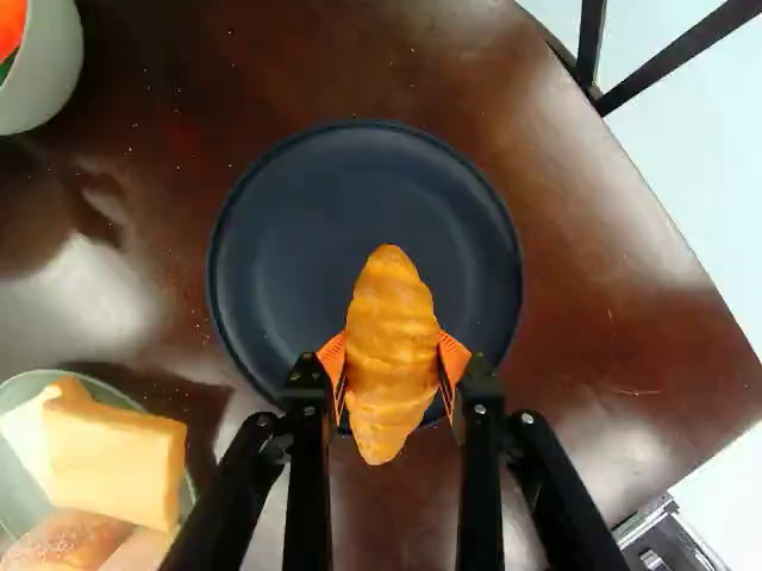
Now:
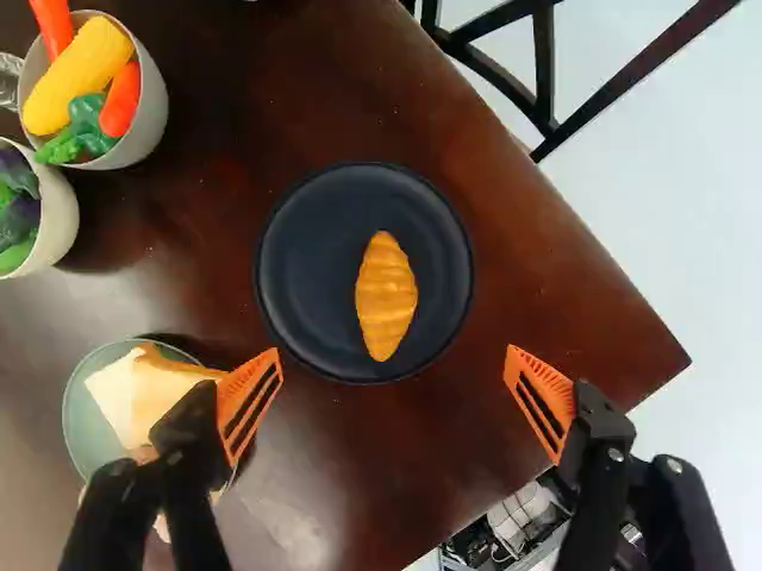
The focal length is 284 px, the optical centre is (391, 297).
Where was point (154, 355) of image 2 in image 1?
[72, 397]
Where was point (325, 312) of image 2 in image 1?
[311, 337]
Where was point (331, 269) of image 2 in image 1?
[319, 278]
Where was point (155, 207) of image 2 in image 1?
[70, 187]
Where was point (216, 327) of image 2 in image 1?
[160, 354]
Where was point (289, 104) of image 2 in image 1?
[257, 35]
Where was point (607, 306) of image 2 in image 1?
[693, 333]
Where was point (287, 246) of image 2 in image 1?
[255, 245]
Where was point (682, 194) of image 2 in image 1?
[706, 184]
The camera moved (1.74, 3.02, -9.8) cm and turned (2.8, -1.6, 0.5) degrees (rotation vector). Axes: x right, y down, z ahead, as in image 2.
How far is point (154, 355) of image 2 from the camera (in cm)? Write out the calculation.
In image 1: (72, 397)
Lens distortion: too large to triangulate
Estimated depth ≈ 33.9 cm
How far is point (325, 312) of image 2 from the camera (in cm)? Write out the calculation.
In image 1: (311, 337)
Lens distortion: small
With the camera's turn undone = (311, 337) rotated by (-2.8, 1.6, -0.5) degrees = (319, 352)
Parallax in y = 352 − 312 = 40 px
Pixels from centre = 352 − 297 = 55 px
Depth = (focal length × move down − pixels from centre × move ahead) ÷ parallax = (284 × 3.02 − 55 × (-9.8)) ÷ 40 = (857.68 − (-539)) ÷ 40 = 1396.68 ÷ 40 = 34.9 cm
